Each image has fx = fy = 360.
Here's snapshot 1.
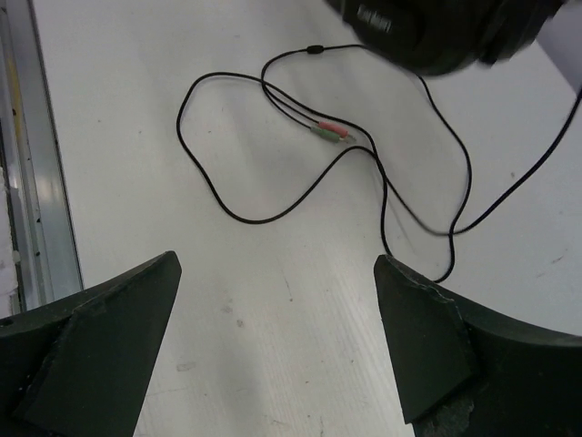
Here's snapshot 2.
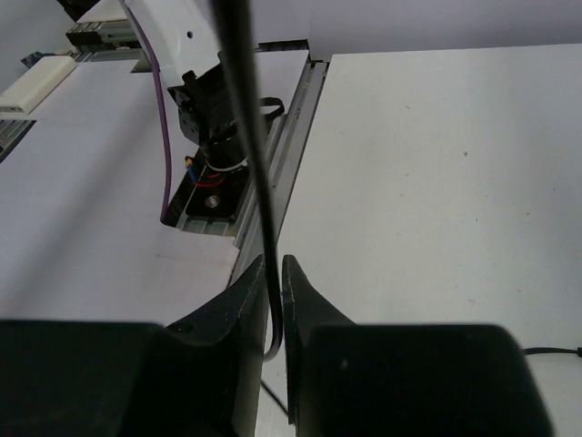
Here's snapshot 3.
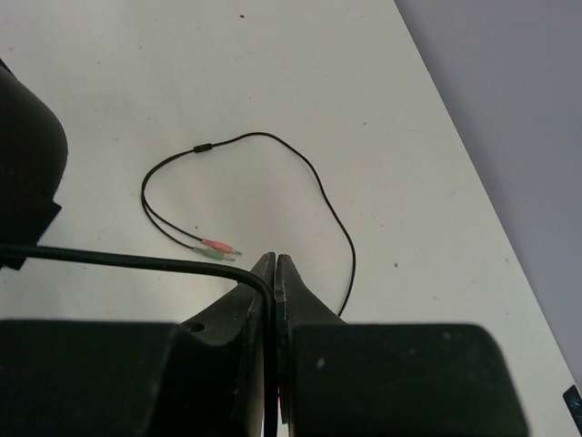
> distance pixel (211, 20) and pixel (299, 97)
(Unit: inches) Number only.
6.1
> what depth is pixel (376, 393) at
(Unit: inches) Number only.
1.2
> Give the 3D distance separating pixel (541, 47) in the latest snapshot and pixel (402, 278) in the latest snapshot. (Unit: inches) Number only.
13.5
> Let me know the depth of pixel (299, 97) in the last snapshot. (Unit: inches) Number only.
19.3
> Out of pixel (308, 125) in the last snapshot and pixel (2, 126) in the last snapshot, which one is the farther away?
pixel (308, 125) in the last snapshot
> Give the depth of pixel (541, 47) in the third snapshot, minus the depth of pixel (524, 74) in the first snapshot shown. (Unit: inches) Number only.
-3.2
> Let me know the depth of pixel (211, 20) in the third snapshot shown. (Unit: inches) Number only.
18.7
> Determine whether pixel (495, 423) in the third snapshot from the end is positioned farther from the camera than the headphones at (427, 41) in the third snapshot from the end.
no
